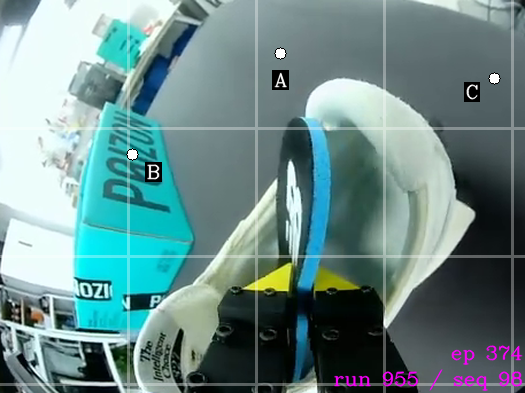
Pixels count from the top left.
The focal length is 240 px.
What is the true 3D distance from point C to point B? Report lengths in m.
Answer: 0.494 m
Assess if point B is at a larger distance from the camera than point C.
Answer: yes
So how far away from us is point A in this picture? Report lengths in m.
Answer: 0.288 m
